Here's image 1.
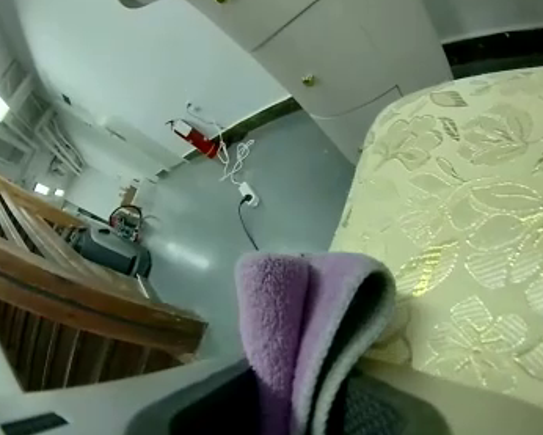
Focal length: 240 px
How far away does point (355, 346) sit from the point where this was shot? Maybe 77 millimeters.
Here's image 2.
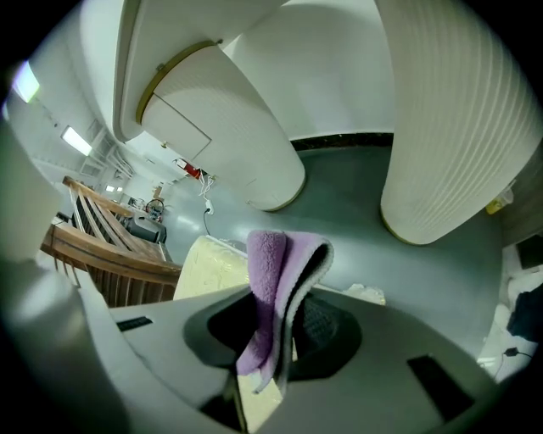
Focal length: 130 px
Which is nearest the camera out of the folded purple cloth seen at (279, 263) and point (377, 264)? Closer: the folded purple cloth seen at (279, 263)
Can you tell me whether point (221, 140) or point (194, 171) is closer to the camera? Point (221, 140) is the nearer one.
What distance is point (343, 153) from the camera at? 630 millimeters, roughly.
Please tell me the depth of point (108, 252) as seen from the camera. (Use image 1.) 1816 millimeters or so.
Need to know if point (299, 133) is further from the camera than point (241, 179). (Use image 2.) yes
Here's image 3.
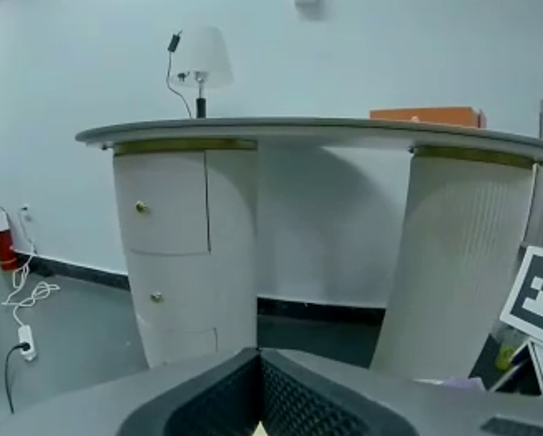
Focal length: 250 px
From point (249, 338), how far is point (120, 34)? I'd say 1389 millimeters.
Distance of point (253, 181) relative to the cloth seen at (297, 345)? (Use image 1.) It's about 1208 millimeters.
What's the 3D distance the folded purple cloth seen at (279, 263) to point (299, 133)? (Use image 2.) Roughly 845 millimeters in a straight line.
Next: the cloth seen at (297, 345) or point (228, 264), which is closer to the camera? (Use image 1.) The cloth seen at (297, 345) is closer to the camera.
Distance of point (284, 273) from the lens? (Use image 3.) The camera is 1042 millimeters from point (284, 273).
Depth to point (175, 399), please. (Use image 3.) Roughly 60 millimeters.
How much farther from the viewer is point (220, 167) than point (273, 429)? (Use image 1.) I'd say 1708 millimeters.
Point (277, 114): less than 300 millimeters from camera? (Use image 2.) no
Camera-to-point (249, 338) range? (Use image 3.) Estimated at 733 millimeters.
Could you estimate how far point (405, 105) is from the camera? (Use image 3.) The camera is 823 millimeters from point (405, 105).
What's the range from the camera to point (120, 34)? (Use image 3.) It's 901 millimeters away.
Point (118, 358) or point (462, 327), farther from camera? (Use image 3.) My answer is point (118, 358).
